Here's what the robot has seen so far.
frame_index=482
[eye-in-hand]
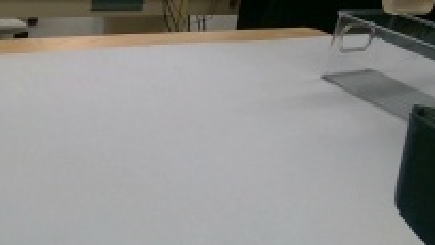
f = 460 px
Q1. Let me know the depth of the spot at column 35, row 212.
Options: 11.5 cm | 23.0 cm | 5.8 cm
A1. 23.0 cm

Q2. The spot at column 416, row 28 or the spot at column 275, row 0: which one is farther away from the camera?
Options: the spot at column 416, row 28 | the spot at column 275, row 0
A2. the spot at column 275, row 0

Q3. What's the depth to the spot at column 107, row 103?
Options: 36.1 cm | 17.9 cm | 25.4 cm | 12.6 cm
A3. 36.1 cm

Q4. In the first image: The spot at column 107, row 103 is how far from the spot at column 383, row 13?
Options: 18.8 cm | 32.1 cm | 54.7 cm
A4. 32.1 cm

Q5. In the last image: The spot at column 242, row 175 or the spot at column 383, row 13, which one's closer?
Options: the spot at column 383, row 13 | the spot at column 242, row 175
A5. the spot at column 242, row 175

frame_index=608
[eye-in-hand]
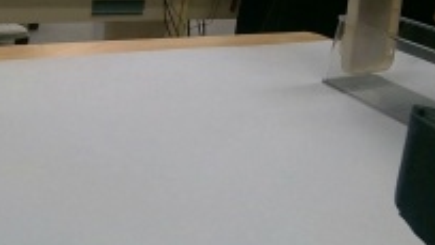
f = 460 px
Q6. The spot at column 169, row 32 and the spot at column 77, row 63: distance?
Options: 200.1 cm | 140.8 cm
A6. 140.8 cm

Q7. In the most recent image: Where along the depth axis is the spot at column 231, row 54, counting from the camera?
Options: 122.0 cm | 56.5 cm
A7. 56.5 cm

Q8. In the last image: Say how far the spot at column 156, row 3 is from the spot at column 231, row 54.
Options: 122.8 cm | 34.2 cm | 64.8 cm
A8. 122.8 cm

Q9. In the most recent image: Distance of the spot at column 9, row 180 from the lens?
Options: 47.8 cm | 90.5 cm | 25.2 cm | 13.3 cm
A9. 25.2 cm

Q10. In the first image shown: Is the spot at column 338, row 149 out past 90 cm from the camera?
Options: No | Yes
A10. No

